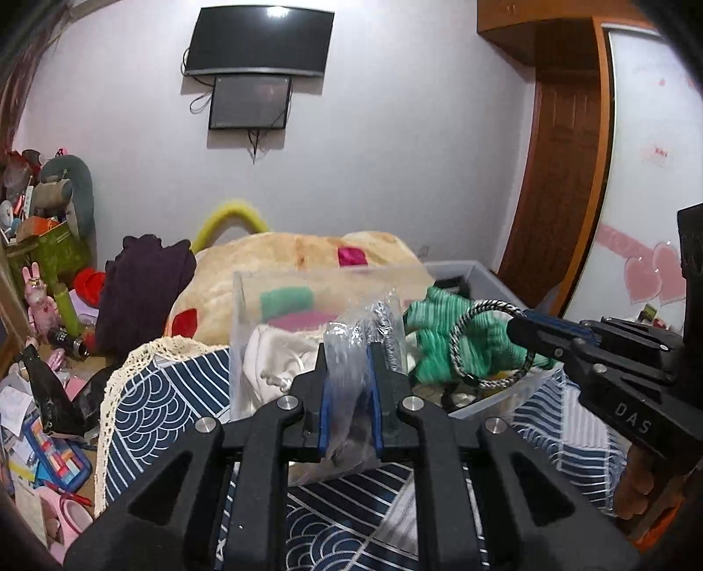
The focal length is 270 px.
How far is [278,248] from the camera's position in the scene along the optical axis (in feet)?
2.263

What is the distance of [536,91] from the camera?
56.74 inches

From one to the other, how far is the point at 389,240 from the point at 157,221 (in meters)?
1.256

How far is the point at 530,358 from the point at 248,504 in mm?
173

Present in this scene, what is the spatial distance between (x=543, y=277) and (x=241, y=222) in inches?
86.03

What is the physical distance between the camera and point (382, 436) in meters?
0.069

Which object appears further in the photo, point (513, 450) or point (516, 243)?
point (516, 243)

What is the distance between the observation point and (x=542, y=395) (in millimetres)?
214

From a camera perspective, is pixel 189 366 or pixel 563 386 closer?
pixel 189 366

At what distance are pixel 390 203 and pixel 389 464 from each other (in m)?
1.633

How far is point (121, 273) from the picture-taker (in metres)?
0.482

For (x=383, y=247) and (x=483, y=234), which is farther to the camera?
(x=483, y=234)

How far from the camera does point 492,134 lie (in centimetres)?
162.6

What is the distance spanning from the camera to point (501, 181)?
1.866 m

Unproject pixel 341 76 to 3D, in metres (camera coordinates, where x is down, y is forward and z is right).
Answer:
(-1.136, 1.152, -0.061)

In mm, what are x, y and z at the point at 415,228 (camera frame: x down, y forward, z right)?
(-386, 1806, 435)

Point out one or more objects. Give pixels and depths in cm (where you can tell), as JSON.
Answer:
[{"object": "dark screen", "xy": [259, 42]}, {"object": "dark purple garment", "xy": [140, 289], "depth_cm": 49.7}, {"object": "clear bin", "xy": [246, 351]}, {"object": "crinkled clear plastic bag", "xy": [351, 351]}, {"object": "tan cushion", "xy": [286, 259], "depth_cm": 67.5}]

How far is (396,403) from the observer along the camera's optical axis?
8.0cm
